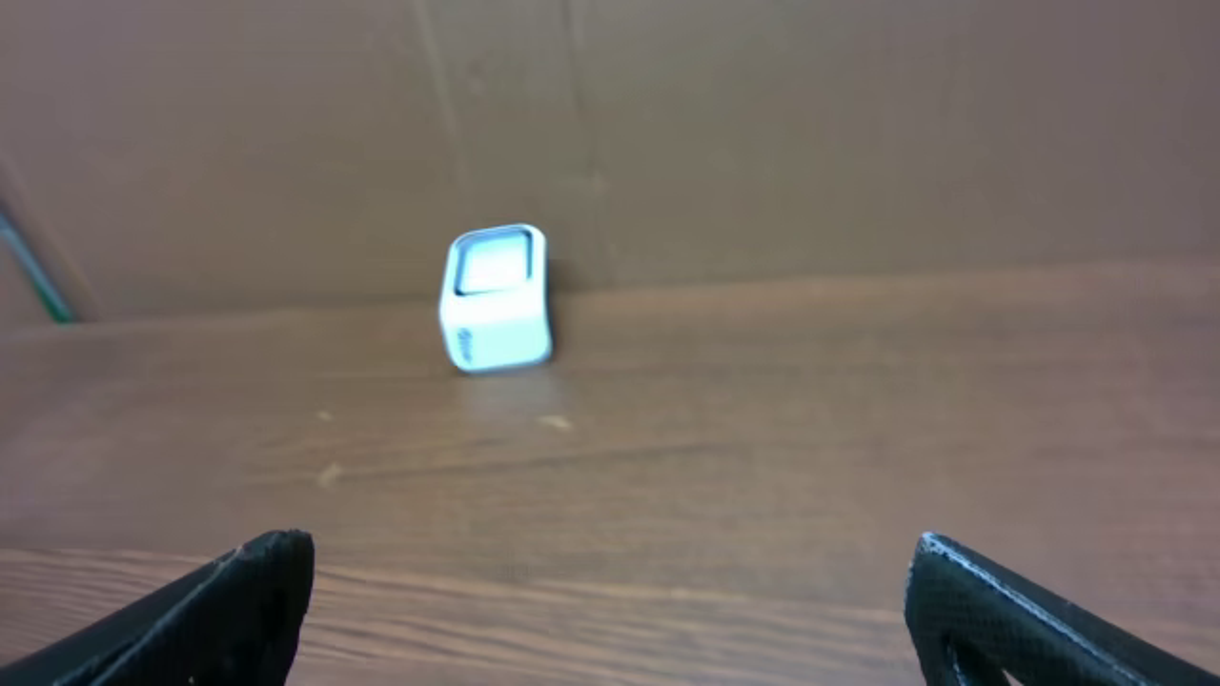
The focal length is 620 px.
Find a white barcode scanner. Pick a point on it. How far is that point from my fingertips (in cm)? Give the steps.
Where the fingertips would meet: at (603, 567), depth ≈ 9.5 cm
White barcode scanner: at (492, 288), depth ≈ 54.0 cm
Forward = object depth − fingertip depth = 54.0 − 9.5 = 44.5 cm
Right of the fingertips ≈ -9.7 cm
Down from the fingertips ≈ -8.0 cm
Total distance = √(forward² + right² + down²) = √(44.5² + (-9.7)² + (-8.0)²) = 46.2 cm
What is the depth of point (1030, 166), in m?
0.52
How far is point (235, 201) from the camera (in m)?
0.73
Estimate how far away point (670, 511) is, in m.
0.36
